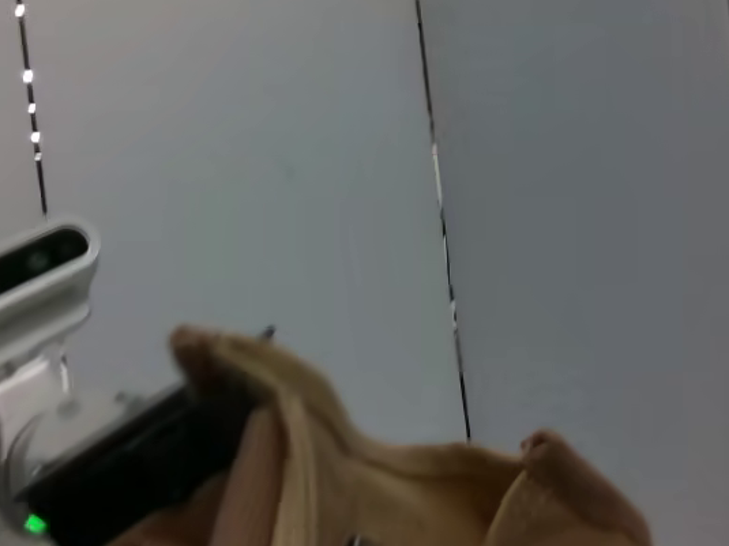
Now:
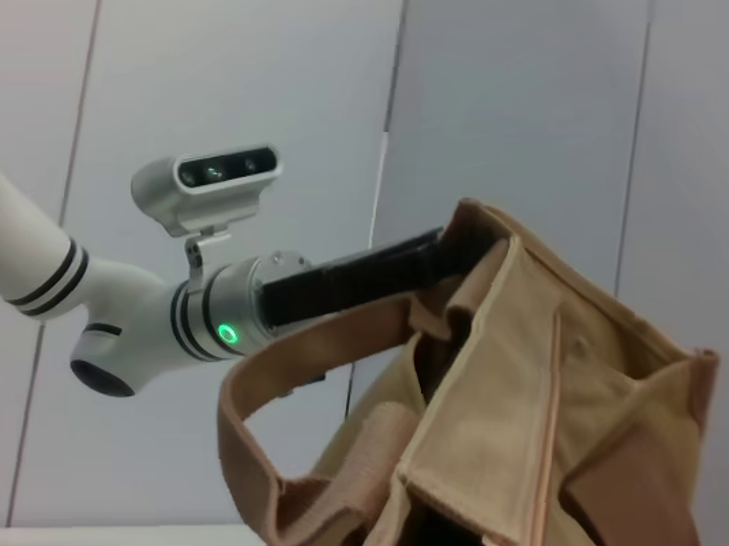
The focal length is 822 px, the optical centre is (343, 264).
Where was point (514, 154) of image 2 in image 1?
[579, 54]
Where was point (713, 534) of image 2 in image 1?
out of view
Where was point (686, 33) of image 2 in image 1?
out of view
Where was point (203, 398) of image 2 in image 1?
hidden
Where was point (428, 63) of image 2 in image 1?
out of view
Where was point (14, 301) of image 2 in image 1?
out of view
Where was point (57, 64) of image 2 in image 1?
out of view
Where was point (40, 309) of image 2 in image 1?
out of view
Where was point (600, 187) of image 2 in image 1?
[701, 71]
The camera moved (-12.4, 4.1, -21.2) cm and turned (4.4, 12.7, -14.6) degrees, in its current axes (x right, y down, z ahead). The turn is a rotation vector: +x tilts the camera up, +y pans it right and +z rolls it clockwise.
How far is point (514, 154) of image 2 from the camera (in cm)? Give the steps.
Same point in image 1: (579, 54)
Lens distortion: small
With the camera's turn undone = (579, 54) rotated by (-4.4, -12.7, 14.6) degrees = (425, 167)
Shift in x = 425 - 514 = -89 px
Pixels from centre = 425 - 343 = 82 px
Depth = (focal length * move right - pixels from centre * move ahead) / shift = (822 * (-12.4) - 82 * (-21.2)) / (-89) = (-10192.8 - (-1738.4)) / (-89) = -8454.4 / (-89) = 95.0 cm
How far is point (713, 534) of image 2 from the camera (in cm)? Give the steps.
Same point in image 1: out of view, so can't triangulate
Depth ≈ 69.5 cm
